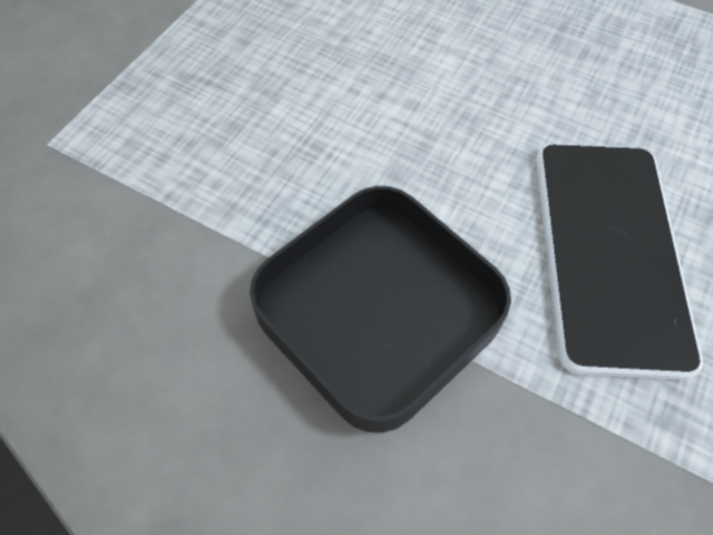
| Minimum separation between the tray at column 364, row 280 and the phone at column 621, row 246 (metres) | 0.029 |
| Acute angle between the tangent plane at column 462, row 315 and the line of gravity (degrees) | 90 |
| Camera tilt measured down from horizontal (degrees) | 61 |
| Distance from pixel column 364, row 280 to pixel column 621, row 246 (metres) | 0.155 |
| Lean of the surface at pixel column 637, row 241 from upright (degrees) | 90 |
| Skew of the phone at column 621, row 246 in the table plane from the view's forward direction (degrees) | 3 |
